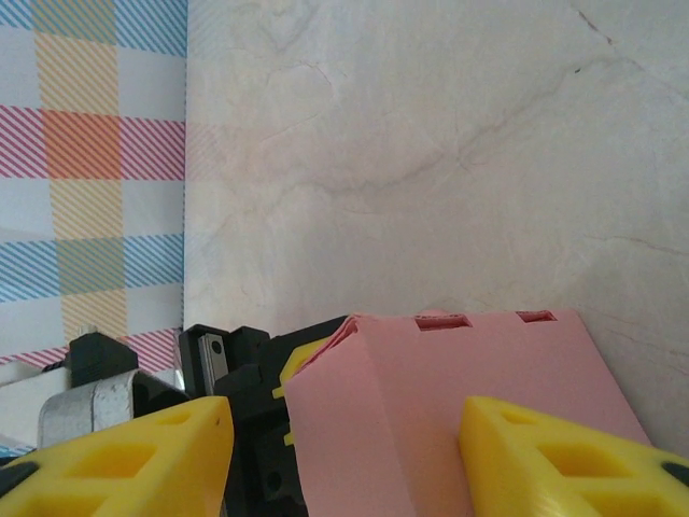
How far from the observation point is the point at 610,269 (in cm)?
14.4

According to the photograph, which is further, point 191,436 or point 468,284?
point 468,284

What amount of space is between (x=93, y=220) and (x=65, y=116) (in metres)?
0.14

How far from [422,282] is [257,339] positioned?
0.290 feet

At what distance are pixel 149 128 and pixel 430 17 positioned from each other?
1.671 ft

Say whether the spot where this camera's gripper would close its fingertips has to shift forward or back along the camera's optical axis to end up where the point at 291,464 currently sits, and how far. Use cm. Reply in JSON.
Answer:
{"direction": "forward", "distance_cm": 4.6}

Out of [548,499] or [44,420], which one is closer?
[548,499]

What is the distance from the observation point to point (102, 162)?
22.83 inches

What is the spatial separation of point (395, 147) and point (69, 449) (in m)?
0.20

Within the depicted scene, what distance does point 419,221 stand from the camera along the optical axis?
8.59 inches

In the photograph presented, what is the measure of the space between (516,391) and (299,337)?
0.260 ft

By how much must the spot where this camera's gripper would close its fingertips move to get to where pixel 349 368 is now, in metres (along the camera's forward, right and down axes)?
(0.009, 0.001, -0.009)

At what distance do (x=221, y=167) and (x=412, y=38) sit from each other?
30.3cm

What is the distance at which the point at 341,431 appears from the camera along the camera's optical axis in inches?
4.02

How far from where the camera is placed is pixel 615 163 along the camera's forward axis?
0.458 feet

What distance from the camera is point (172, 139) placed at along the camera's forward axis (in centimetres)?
61.7

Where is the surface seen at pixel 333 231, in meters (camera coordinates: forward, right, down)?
(0.286, -0.004, -0.020)

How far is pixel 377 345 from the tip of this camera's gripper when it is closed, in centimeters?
1.8

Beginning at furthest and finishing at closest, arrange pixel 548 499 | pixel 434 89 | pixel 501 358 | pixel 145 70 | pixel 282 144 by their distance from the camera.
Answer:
1. pixel 145 70
2. pixel 282 144
3. pixel 434 89
4. pixel 501 358
5. pixel 548 499

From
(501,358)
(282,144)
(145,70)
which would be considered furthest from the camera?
(145,70)

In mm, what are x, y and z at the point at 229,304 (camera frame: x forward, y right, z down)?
(479, -124, 50)

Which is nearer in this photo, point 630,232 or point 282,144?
point 630,232

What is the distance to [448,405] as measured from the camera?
0.10m

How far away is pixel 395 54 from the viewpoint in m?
0.22

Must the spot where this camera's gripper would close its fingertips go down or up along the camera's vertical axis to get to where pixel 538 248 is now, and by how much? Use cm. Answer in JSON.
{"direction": "up", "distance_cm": 4.0}

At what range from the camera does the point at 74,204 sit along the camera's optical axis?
0.58 meters

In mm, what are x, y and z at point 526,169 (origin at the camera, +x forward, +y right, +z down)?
(166, 74, -36)
